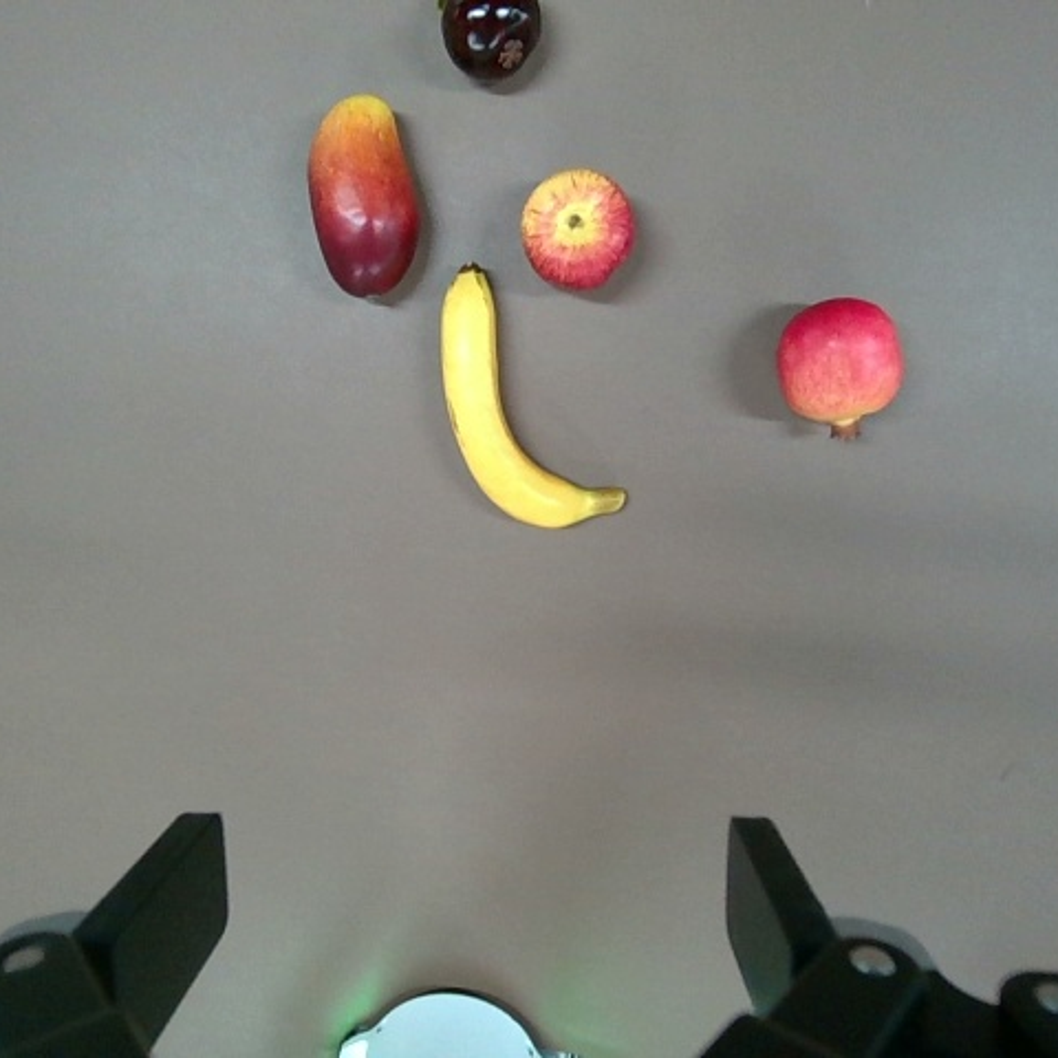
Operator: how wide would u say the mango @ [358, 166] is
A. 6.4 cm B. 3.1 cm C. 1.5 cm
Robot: A
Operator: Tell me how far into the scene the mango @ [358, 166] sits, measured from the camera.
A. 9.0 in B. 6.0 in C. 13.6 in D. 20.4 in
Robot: D
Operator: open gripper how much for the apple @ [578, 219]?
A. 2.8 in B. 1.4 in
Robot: A
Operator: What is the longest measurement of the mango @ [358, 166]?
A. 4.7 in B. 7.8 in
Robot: A
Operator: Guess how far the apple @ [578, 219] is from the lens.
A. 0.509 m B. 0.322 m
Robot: A
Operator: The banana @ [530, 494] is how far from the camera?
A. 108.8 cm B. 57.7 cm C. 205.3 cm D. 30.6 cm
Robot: B
